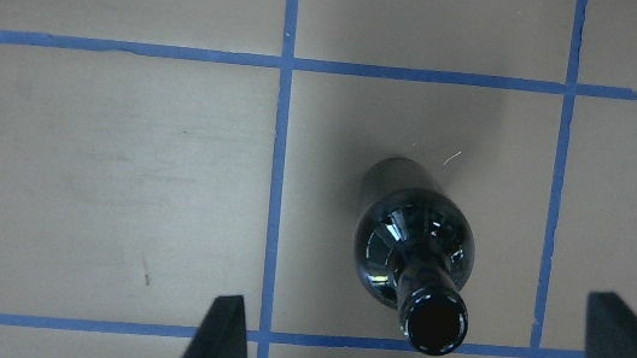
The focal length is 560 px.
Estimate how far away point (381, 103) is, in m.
0.47
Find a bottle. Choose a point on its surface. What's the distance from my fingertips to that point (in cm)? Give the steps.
Where the fingertips would meet: pixel (411, 307), depth ≈ 16.0 cm
Bottle: pixel (415, 250), depth ≈ 30.9 cm
Forward = object depth - fingertip depth = 30.9 - 16.0 = 14.9 cm
Right of the fingertips ≈ 1.3 cm
Down from the fingertips ≈ 2.3 cm
Total distance = √(forward² + right² + down²) = √(14.9² + 1.3² + 2.3²) = 15.1 cm
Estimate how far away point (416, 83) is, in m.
0.47
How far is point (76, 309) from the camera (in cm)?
47.2
